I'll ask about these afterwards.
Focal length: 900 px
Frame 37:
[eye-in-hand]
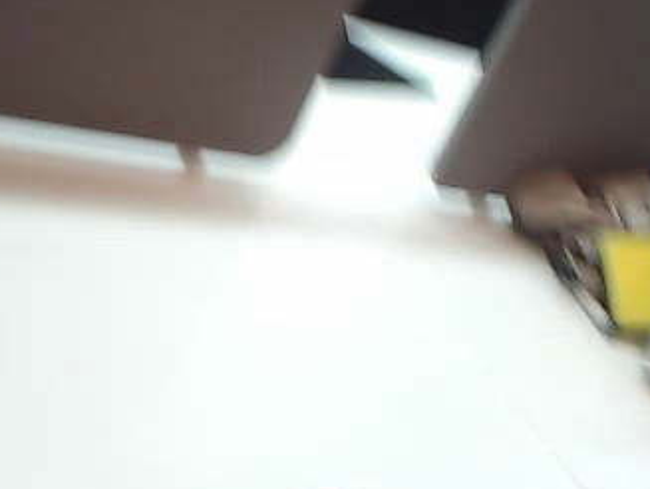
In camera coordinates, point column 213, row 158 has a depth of 0.959 m.
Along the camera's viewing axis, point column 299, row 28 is 0.845 m out.
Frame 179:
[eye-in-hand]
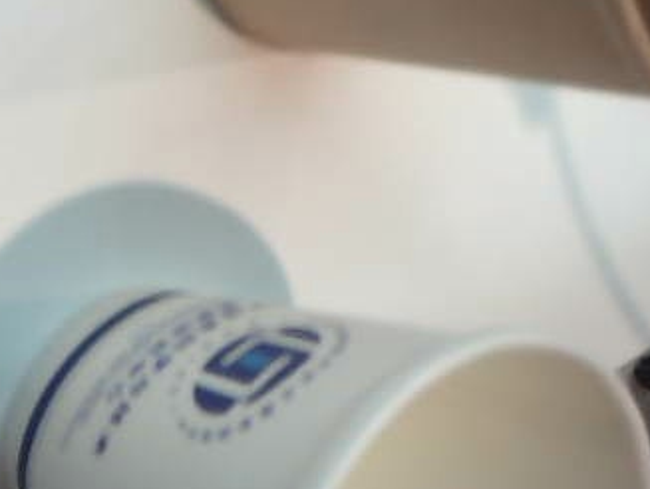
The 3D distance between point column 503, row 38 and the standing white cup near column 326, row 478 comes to 0.059 m.
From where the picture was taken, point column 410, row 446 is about 0.153 m away.
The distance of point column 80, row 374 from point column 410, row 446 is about 0.056 m.
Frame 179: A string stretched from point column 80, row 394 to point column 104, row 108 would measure 0.052 m.
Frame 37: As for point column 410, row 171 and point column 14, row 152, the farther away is point column 410, row 171.
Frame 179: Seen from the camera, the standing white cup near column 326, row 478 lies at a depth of 0.094 m.
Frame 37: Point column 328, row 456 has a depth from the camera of 0.621 m.
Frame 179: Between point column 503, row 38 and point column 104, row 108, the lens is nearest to point column 503, row 38.
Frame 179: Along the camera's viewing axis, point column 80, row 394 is 0.139 m out.
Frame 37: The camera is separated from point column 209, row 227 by 0.827 m.
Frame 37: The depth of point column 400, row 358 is 0.763 m.
